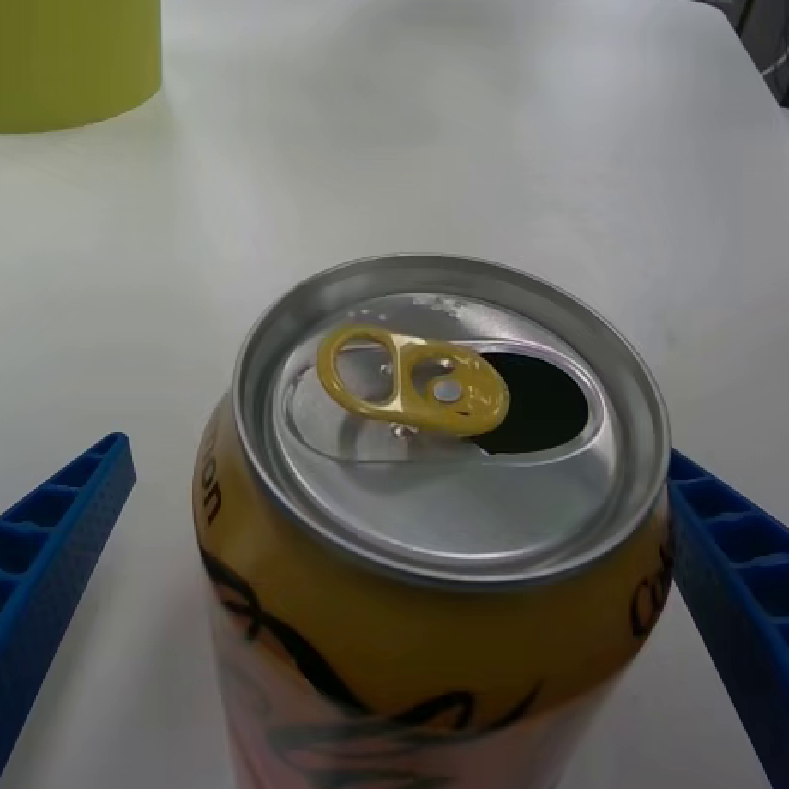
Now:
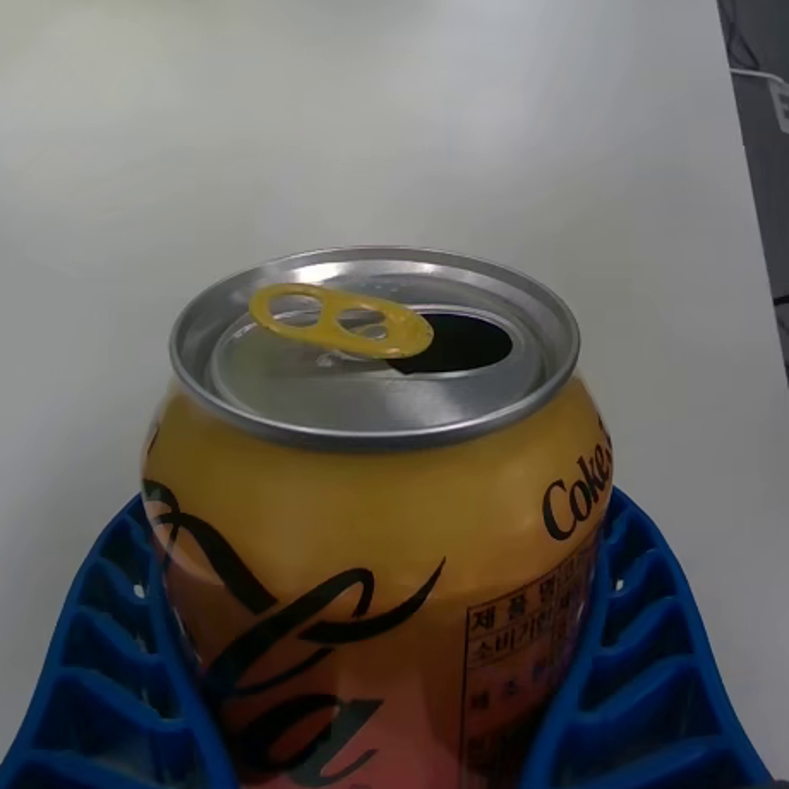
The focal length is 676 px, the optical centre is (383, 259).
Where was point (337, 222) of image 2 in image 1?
hidden
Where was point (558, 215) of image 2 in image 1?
hidden
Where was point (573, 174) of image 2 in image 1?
[620, 304]
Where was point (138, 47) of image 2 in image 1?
[72, 191]
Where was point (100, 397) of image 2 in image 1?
out of view
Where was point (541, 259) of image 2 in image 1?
hidden
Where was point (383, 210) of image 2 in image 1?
hidden
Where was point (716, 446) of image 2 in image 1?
out of view
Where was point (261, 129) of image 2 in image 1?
[193, 265]
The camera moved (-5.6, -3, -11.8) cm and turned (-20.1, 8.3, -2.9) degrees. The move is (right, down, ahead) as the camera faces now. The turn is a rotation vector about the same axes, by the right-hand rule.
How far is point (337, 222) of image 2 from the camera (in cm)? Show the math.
In image 1: hidden, so can't triangulate
Depth: about 36.6 cm
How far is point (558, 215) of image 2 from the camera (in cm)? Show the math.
In image 1: hidden, so can't triangulate
Depth: about 40.6 cm
